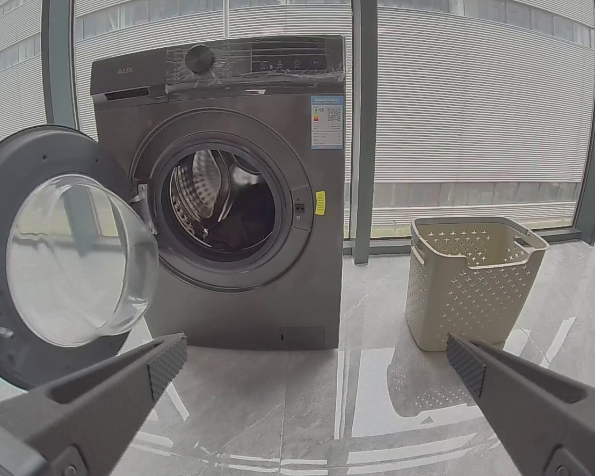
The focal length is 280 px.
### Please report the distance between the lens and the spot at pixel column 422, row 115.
roughly 1065 millimetres

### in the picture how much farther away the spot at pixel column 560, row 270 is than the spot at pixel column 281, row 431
roughly 445 millimetres

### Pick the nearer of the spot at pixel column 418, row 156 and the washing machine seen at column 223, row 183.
the washing machine seen at column 223, row 183

